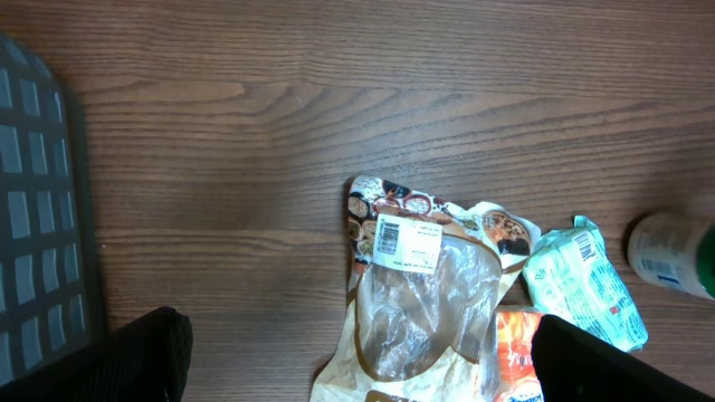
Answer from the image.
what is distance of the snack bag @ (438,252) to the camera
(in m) 0.270 m
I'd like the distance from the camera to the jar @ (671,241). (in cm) 29.3 cm
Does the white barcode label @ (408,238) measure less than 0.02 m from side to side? No
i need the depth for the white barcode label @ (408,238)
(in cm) 27.0 cm
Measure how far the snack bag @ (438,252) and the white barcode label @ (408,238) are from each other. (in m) 0.025 m
